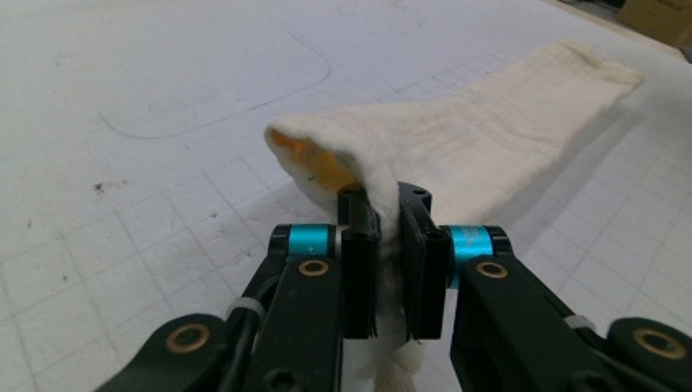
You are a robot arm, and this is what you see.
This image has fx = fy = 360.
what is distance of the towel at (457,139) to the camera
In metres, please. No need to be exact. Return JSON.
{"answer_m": 0.20}
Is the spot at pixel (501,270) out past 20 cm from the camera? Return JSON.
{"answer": false}
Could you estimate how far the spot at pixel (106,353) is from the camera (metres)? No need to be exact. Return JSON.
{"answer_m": 0.11}
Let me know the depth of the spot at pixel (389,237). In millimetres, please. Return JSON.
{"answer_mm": 99}
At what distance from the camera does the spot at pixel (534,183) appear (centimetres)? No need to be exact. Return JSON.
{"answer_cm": 20}
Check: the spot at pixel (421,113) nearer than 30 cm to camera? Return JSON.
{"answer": true}
